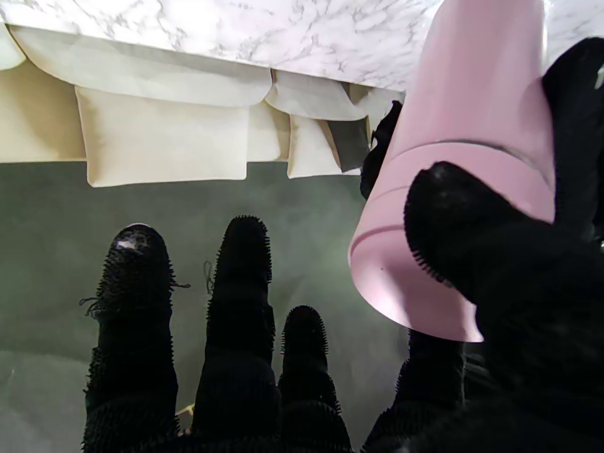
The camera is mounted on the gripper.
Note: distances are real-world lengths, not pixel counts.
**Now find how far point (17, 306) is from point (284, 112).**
My estimate is 608 mm.

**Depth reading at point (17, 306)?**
456 mm.

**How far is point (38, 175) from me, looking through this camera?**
Around 480 mm.

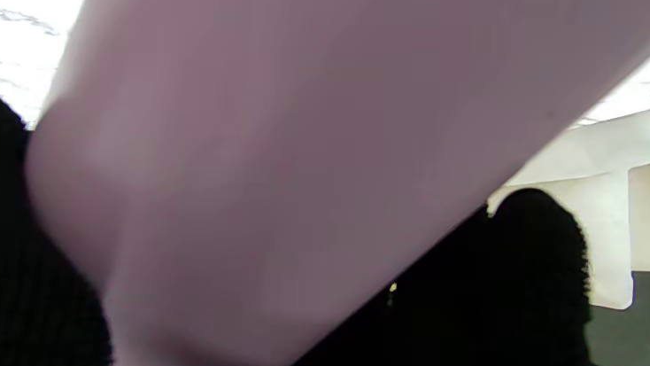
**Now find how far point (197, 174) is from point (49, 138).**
My estimate is 24 mm.

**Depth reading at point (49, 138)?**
70 mm.

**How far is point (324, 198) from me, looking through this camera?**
Around 66 mm.

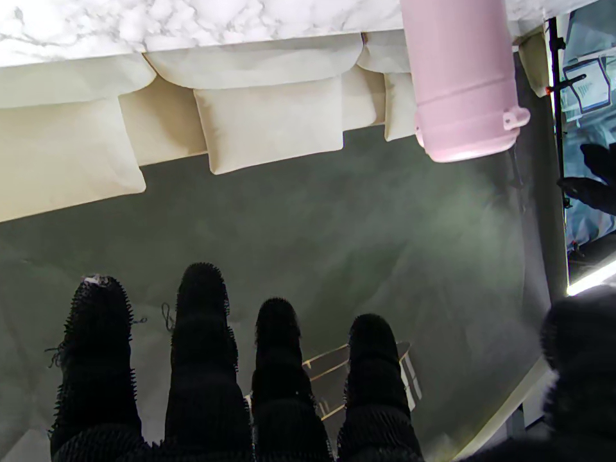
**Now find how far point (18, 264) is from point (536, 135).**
My estimate is 1435 mm.

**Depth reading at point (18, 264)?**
452 mm.

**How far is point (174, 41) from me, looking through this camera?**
Around 417 mm.

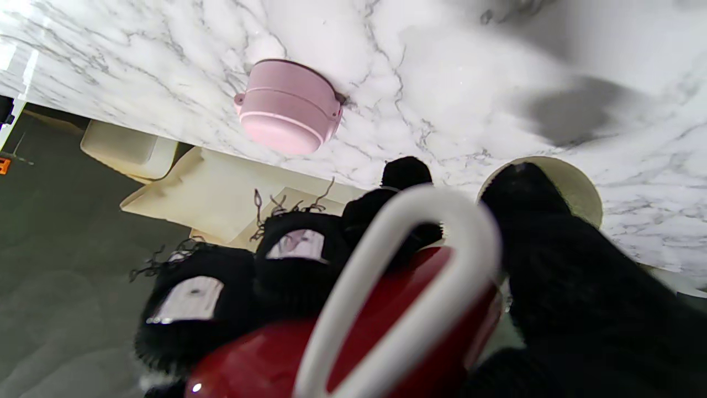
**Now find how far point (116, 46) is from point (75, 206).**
My estimate is 397 mm.

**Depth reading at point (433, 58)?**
166 mm.

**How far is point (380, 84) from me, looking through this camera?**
Around 203 mm.

